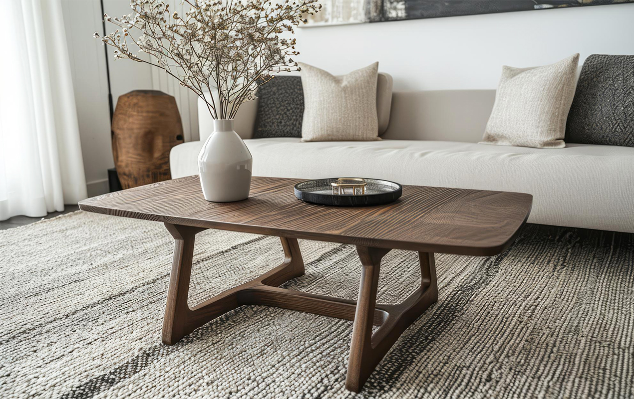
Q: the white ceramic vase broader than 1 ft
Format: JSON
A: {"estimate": false}
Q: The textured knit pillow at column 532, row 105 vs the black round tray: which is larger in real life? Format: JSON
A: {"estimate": "textured knit pillow"}
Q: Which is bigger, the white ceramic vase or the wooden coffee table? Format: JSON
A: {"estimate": "wooden coffee table"}
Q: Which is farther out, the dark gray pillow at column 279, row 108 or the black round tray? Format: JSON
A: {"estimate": "dark gray pillow"}
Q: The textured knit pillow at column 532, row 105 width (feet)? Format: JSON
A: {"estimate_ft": 1.2}
